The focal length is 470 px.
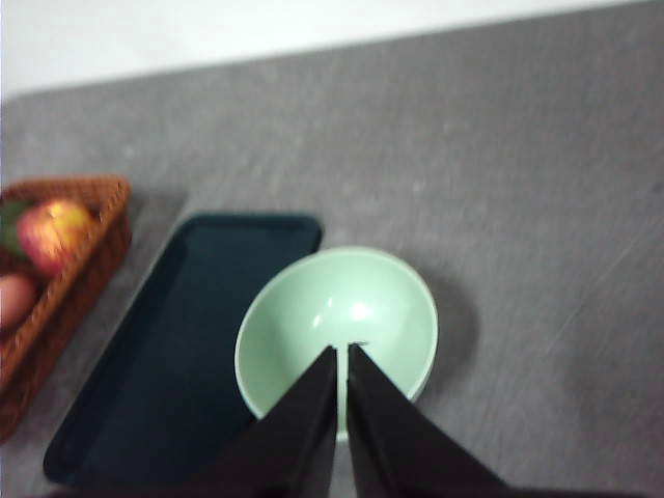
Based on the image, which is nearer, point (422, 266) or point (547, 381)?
point (547, 381)

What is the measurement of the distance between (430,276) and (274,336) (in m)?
0.132

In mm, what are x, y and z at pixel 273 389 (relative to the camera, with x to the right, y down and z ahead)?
(-47, 98, 324)

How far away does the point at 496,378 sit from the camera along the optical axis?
313mm

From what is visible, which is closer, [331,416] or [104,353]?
[331,416]

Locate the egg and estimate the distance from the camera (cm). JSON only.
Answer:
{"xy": [11, 300], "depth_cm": 44.3}

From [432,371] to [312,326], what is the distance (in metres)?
0.103

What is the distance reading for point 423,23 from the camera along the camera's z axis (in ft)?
1.951

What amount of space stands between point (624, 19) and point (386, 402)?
57.8 cm

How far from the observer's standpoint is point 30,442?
38.6 cm

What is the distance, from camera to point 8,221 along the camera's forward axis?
0.483 metres

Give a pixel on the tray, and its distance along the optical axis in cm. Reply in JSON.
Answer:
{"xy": [175, 341], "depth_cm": 40.3}

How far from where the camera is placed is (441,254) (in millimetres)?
387

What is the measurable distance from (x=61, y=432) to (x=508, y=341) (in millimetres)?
353

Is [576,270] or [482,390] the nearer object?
[482,390]

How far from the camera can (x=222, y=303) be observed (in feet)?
1.362

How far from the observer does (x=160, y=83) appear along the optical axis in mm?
734

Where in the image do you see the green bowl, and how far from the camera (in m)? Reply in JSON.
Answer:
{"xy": [341, 311], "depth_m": 0.383}

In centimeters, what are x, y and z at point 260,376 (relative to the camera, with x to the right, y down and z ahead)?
(-5.5, 8.9, 32.5)

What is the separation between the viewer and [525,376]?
308mm
